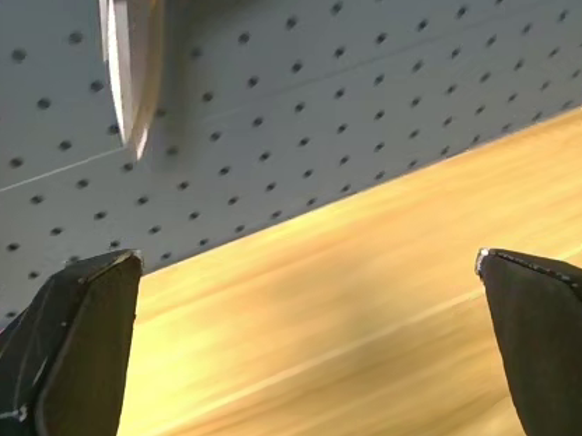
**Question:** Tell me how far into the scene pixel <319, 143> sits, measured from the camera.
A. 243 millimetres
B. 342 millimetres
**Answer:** B. 342 millimetres

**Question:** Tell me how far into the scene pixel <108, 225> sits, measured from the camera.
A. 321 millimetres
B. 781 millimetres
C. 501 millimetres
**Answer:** A. 321 millimetres

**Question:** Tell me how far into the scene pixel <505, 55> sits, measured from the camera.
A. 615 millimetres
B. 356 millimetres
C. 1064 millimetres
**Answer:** B. 356 millimetres

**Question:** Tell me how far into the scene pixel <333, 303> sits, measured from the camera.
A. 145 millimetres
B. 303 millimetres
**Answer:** B. 303 millimetres

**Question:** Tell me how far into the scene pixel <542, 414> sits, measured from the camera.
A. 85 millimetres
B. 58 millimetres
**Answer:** A. 85 millimetres

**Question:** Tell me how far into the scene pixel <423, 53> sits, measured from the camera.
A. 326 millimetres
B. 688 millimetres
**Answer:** A. 326 millimetres

